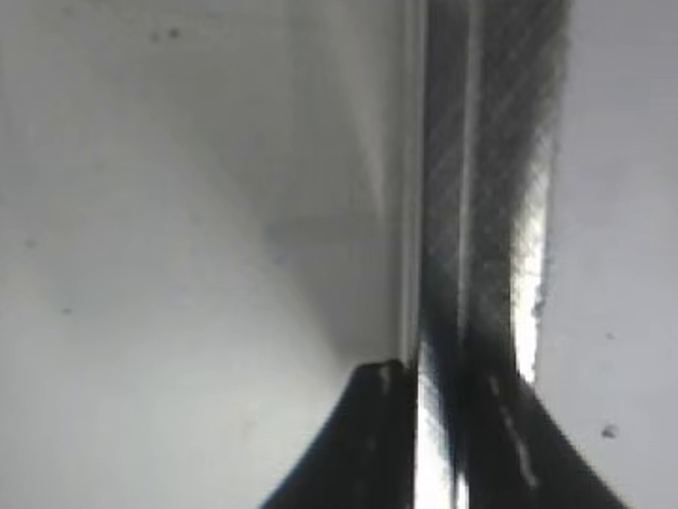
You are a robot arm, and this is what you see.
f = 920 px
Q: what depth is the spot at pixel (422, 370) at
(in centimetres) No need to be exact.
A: 12cm.
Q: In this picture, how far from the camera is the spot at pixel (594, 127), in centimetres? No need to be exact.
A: Estimated at 11cm.
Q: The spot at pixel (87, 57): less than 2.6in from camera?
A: no
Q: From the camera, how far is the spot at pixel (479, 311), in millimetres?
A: I'd say 120mm.
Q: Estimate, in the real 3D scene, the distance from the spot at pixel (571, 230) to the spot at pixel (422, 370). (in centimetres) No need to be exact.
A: Approximately 3cm.
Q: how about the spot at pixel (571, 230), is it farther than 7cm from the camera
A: yes
